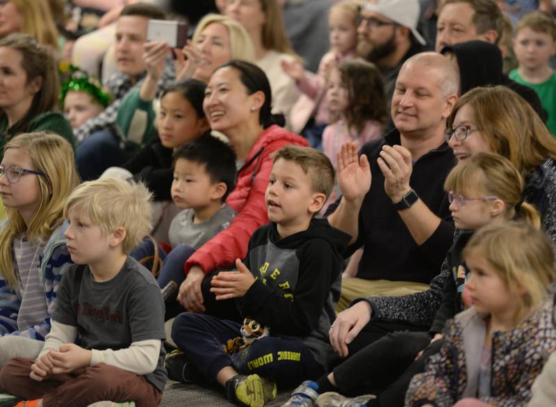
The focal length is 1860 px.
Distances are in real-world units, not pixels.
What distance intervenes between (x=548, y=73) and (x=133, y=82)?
92.5 inches

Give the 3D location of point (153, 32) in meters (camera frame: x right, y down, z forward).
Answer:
(-0.65, -0.89, 9.71)

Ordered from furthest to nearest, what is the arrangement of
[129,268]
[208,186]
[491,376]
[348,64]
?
[348,64], [208,186], [129,268], [491,376]

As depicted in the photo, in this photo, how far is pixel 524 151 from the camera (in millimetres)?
6068

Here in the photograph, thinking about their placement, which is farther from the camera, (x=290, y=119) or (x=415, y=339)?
(x=290, y=119)

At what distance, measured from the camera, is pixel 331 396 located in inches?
225

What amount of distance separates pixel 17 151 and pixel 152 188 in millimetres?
1810

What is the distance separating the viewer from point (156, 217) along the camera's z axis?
346 inches

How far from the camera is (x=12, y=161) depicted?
22.4 ft

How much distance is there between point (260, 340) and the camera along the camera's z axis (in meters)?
6.28

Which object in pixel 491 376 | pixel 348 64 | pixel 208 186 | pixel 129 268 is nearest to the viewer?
pixel 491 376

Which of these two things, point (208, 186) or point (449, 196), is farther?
point (208, 186)

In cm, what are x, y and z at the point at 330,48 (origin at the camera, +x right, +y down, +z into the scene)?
(38, -111, 1333)

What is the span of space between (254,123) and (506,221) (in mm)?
2816

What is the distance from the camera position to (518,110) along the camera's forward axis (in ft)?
20.1

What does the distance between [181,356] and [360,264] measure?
0.78 m

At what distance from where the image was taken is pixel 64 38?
512 inches

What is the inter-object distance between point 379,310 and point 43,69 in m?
3.37

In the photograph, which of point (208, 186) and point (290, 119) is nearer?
point (208, 186)

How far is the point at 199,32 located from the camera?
10.2m

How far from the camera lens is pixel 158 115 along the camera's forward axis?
9.45 meters

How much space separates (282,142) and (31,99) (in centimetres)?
174

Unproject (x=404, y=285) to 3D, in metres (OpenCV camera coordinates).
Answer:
(0.45, 0.29, 6.66)
